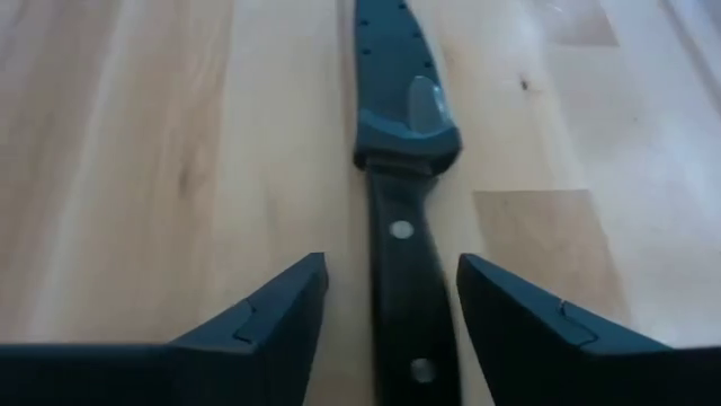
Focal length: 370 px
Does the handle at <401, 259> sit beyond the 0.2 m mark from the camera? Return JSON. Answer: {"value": false}
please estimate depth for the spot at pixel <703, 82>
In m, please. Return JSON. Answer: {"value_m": 0.151}
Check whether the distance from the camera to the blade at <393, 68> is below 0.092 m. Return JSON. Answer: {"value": false}
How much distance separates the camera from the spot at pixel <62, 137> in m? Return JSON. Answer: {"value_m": 0.109}
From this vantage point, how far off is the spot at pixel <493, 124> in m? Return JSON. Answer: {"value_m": 0.130}
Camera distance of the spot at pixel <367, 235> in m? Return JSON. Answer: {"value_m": 0.108}
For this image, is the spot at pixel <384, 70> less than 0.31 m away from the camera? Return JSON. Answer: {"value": true}
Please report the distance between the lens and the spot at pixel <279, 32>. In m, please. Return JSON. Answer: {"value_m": 0.135}
